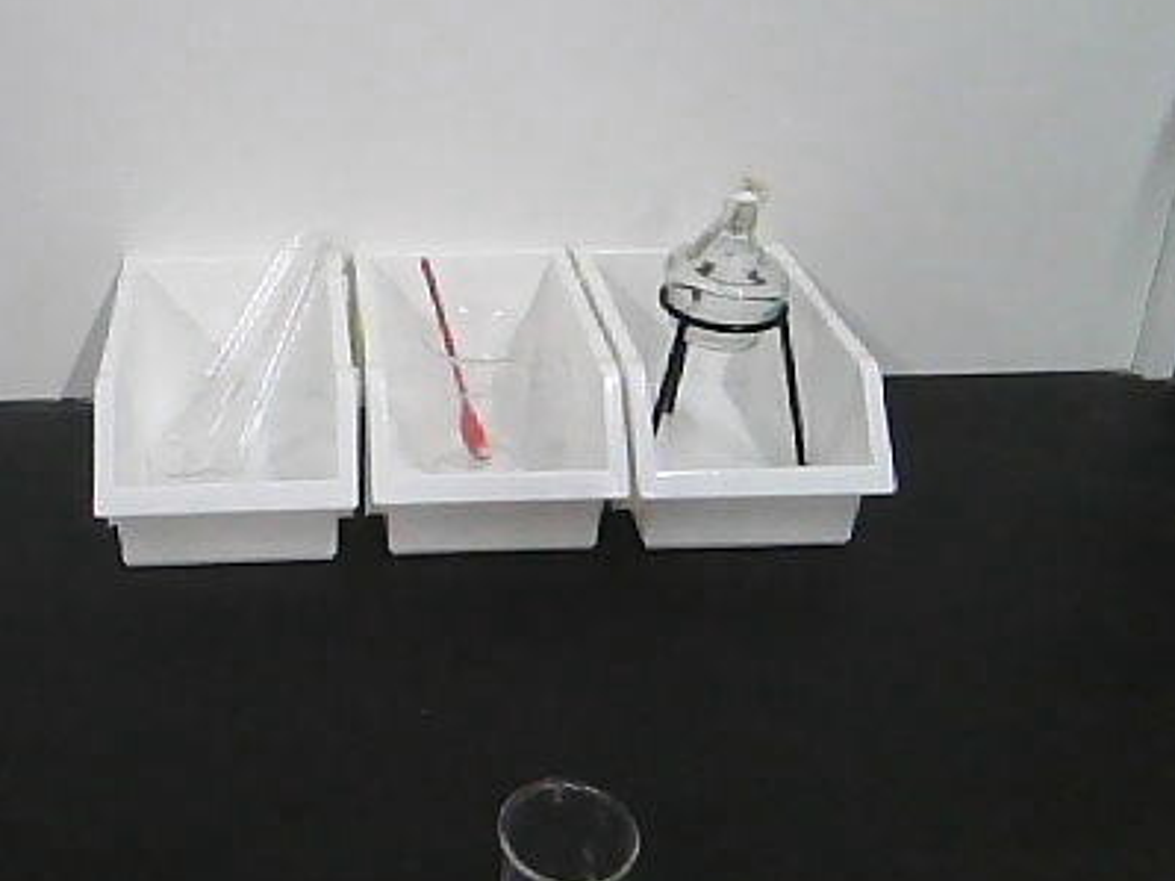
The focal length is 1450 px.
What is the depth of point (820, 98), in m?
1.014
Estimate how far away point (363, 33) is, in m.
0.975
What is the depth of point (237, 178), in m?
1.008
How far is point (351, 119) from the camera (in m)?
0.998
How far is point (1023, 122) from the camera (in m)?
1.035
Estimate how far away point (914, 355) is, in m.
1.104
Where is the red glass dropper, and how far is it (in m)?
(472, 422), 0.984 m
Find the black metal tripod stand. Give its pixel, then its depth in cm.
(669, 384), 105.1 cm
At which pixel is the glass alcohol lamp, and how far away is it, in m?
(728, 269), 0.917 m
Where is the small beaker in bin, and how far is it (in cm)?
(478, 393), 99.7 cm
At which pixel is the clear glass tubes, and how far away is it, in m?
(240, 346), 1.034 m
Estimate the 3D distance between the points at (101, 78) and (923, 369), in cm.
65.0
